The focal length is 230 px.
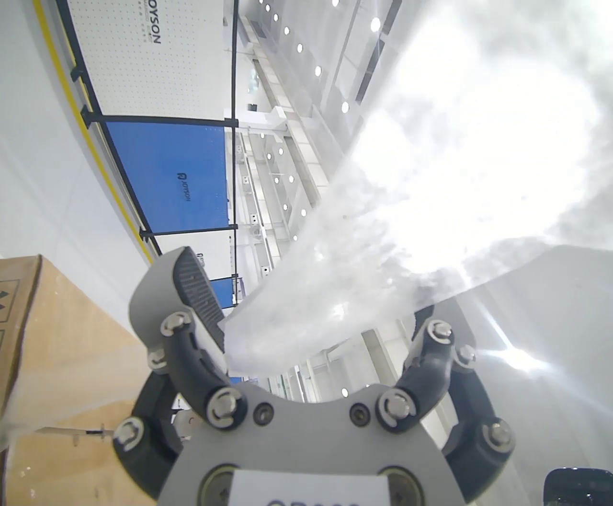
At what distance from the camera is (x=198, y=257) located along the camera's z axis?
3.67m

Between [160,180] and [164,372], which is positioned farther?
[160,180]

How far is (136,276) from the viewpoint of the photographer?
2602 millimetres

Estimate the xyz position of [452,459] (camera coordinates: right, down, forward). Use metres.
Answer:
(0.040, 0.059, 0.060)

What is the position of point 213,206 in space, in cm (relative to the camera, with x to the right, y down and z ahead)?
(-126.8, -60.6, 291.3)

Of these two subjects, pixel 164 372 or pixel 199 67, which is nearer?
pixel 164 372

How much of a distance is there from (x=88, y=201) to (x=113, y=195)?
1.719ft

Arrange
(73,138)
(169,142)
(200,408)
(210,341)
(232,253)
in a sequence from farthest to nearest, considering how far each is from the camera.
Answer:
(232,253), (169,142), (73,138), (210,341), (200,408)

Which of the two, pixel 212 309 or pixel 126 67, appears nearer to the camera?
pixel 212 309

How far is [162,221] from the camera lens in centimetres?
287.3

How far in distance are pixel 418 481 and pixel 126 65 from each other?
8.144ft

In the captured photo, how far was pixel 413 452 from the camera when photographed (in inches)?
2.08

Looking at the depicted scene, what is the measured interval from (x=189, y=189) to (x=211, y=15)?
1.61 meters

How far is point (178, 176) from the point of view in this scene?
2409 millimetres

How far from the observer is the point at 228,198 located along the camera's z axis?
2.89 meters

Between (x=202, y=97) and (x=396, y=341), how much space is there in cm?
548.6

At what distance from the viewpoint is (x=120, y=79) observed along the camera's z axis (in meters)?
1.59

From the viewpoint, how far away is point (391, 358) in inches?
192.18

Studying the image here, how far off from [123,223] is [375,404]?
10.206 ft

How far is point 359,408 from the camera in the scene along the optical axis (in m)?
0.06

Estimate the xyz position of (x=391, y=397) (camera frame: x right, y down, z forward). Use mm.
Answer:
(21, 39, 61)

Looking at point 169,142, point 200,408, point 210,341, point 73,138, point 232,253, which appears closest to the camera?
point 200,408

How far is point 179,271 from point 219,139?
2559 millimetres
